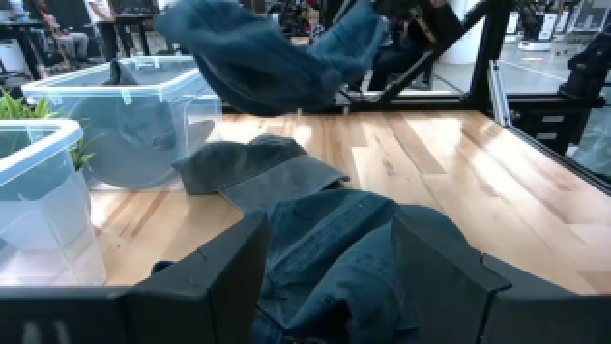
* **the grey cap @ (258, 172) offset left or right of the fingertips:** 75 mm to the left
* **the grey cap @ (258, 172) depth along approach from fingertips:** 280 mm
